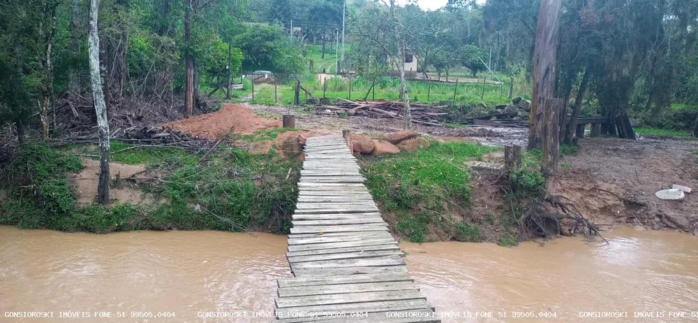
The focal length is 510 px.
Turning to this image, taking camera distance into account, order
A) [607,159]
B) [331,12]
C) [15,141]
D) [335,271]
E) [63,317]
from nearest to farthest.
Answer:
[335,271] → [63,317] → [15,141] → [607,159] → [331,12]

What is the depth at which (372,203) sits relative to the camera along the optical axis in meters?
7.43

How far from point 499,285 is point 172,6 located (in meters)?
11.3

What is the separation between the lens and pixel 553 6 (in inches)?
459

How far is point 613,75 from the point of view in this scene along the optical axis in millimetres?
13117

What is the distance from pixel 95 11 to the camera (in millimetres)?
8906

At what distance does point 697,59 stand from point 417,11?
13.4 meters

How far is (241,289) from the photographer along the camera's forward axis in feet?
25.0

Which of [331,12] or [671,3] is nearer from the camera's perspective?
[671,3]

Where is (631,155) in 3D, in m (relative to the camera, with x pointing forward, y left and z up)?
(13.27, -7.28, 0.15)

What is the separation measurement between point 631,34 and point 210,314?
11808mm

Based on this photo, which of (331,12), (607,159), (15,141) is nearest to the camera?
(15,141)

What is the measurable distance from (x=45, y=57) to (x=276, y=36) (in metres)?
23.7

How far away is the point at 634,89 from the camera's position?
15.2 meters

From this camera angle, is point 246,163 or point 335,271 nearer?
point 335,271

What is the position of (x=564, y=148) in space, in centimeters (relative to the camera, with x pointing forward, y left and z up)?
(1316, -550, 33)

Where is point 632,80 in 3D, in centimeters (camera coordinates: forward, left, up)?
(1334, -733, 209)

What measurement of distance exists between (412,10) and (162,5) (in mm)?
13927

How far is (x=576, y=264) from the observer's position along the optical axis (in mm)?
8859

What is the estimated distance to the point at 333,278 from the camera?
5273mm

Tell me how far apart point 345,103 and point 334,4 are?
28.8 m

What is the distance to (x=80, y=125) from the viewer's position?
12.4 m

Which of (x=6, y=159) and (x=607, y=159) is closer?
(x=6, y=159)
